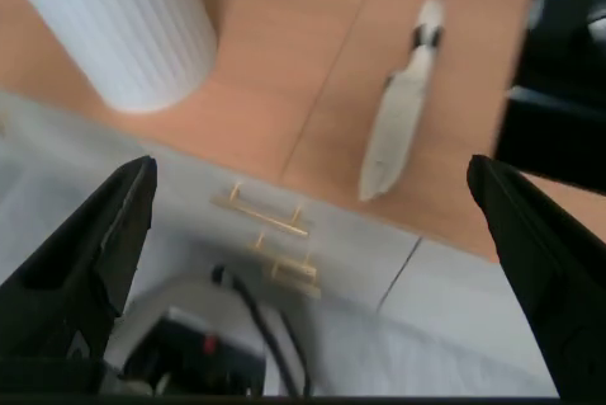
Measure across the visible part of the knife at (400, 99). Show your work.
Real span ≈ 4.2 cm
Opposite edges: (383, 94), (422, 106)
Span in the image = √((422 − 383)² + (106 − 94)²) = 41 px
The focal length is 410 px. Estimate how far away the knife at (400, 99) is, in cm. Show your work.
Depth = focal length × real span / span in the image = 410 × 4.2 / 41 = 42.0 cm
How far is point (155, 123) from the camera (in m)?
0.460
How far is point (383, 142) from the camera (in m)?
0.418
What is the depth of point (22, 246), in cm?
129.6
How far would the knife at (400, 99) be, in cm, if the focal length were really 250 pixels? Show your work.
Depth = focal length × real span / span in the image = 250 × 4.2 / 41 = 25.6 cm
